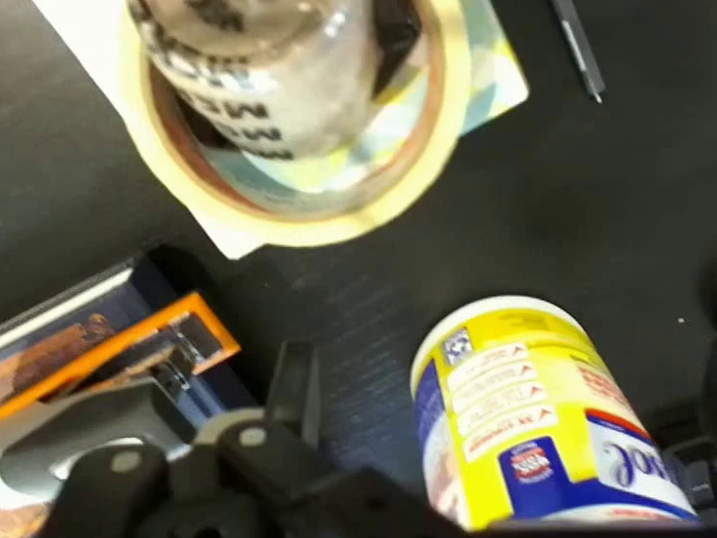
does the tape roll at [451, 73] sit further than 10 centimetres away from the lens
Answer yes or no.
Yes
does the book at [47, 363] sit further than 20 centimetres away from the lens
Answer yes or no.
Yes
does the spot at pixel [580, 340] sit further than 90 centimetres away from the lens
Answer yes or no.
No
